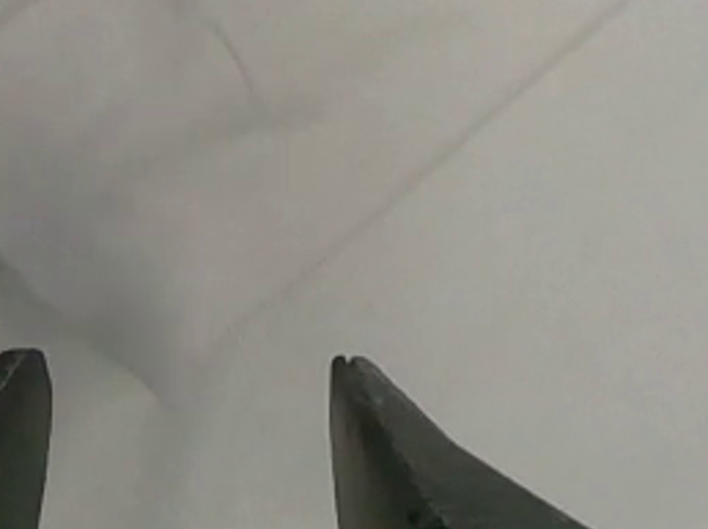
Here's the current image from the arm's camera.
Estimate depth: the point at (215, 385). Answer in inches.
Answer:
8.5 inches.
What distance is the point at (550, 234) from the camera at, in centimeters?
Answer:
23.7 centimeters.
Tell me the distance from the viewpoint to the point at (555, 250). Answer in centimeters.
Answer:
23.9 centimeters.
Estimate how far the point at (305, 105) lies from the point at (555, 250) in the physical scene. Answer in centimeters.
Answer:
6.9 centimeters.
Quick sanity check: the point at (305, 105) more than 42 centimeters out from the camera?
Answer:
Nope.
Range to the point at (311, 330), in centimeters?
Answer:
22.1 centimeters.
